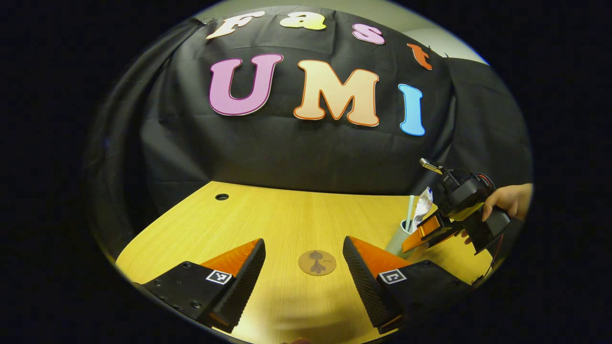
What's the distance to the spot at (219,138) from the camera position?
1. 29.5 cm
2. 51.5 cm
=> 2.
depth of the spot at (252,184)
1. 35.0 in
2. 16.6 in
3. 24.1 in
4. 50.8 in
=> 3.
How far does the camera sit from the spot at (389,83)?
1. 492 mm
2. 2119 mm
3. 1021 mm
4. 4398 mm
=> 1.
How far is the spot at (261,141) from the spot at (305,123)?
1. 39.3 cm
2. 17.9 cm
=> 2.
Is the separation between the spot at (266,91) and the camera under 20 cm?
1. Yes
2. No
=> 2.
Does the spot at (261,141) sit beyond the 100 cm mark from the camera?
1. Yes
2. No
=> 2.
